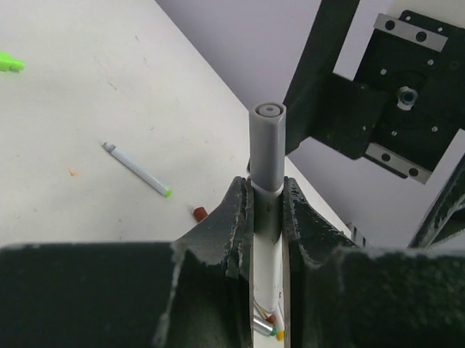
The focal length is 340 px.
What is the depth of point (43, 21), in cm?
38.0
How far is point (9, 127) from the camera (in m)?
0.269
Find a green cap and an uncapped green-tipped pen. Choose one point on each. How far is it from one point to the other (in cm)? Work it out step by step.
Green cap: at (5, 62), depth ≈ 29.2 cm
Uncapped green-tipped pen: at (137, 169), depth ≈ 33.8 cm
Offset across the image ≈ 13.8 cm
Depth offset = 33.8 - 29.2 = 4.6 cm
Straight-line distance = √(offset across the image² + depth offset²) = √(13.8² + 4.6²) = 14.5 cm
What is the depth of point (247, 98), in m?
0.701
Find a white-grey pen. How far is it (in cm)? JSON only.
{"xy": [268, 193], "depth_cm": 12.1}
